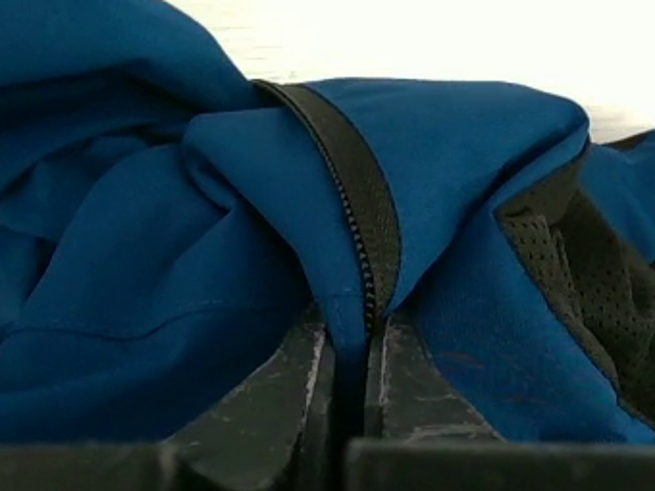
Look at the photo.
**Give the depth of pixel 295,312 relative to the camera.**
154 millimeters

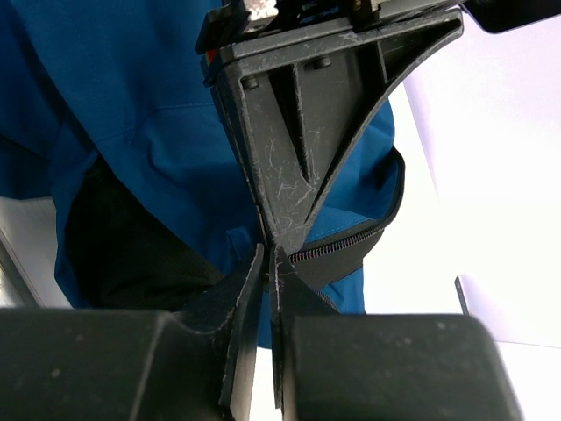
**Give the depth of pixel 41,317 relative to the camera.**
34 millimeters

